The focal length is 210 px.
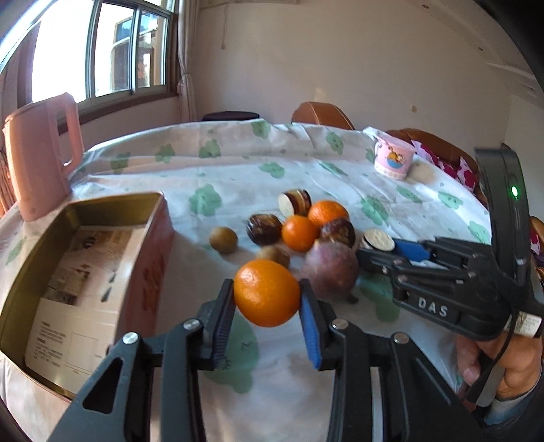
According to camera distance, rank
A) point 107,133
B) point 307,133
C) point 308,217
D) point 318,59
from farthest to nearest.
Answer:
1. point 318,59
2. point 107,133
3. point 307,133
4. point 308,217

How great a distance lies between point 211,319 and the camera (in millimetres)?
81

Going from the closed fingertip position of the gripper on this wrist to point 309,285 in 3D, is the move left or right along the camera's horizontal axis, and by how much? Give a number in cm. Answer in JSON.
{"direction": "right", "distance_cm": 2.4}

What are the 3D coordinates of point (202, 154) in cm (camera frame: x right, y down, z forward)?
(-12.5, -15.3, 37.7)

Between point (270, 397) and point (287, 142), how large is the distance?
1.407ft

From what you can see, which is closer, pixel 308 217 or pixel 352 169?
pixel 308 217

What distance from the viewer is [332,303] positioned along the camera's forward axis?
158 mm

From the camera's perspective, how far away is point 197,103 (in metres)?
2.064

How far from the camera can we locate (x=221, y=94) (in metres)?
2.022

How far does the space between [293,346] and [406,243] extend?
137 millimetres

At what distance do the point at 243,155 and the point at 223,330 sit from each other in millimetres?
363

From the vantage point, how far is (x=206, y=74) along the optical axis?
72.76 inches

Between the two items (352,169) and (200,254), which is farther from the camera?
(352,169)

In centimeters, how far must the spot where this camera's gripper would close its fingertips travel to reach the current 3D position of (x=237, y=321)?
3.8

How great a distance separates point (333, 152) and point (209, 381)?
1.545 ft

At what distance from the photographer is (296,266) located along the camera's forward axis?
18.8 cm

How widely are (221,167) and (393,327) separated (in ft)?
1.123

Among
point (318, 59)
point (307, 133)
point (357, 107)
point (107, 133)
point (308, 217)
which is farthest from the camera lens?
point (357, 107)

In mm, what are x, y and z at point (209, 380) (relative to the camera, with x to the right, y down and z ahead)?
(-36, 94, 104)

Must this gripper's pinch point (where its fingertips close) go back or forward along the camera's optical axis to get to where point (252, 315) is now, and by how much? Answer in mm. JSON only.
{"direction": "back", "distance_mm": 32}

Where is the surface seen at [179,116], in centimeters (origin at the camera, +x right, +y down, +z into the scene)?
(-97.3, -130.3, 191.4)

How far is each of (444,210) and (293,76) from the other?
233.4 centimetres

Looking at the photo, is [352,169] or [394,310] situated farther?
[352,169]

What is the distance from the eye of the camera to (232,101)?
2.080 metres

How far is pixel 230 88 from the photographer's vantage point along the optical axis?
1.982 metres

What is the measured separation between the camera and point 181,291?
0.157 meters

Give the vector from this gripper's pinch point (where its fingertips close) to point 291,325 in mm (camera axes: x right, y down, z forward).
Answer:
(19, 34, 12)
